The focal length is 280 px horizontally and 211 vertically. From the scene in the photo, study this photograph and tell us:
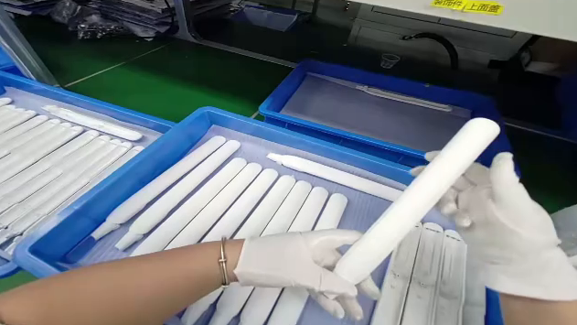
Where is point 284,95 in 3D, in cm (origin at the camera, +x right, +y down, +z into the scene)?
(-1.2, -24.5, 74.8)

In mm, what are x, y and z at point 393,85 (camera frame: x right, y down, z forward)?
(314, -304, 822)

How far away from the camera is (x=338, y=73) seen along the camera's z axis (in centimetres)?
82.2

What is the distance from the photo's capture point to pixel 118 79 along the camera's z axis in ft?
3.35

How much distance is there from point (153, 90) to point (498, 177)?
1.15 metres

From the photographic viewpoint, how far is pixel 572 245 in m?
0.52

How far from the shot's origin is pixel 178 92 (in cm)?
109.5

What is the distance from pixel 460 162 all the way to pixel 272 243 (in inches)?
8.55

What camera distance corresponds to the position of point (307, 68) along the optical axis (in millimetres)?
814

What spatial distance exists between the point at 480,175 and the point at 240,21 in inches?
72.48

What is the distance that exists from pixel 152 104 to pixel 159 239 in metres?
0.89

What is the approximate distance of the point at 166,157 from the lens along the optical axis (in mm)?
514

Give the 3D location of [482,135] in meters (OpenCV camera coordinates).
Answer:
(0.191, -0.037, 0.288)

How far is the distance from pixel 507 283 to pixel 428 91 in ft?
2.27

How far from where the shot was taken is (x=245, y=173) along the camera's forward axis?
52.2cm

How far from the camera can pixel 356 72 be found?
32.09 inches

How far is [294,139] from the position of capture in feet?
1.90
